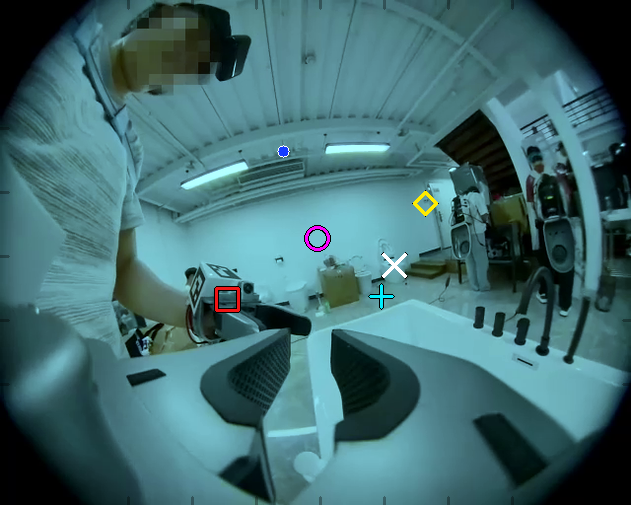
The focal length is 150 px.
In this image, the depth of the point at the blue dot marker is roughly 2.3 m.
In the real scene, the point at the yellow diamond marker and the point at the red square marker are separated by 5.0 m, point to point.
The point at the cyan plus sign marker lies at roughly 2.5 m from the camera.
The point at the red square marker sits 0.2 m from the camera.
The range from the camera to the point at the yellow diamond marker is 3.5 m.
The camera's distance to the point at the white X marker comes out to 3.0 m.
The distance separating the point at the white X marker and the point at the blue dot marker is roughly 3.2 m.
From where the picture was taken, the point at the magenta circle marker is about 3.3 m away.
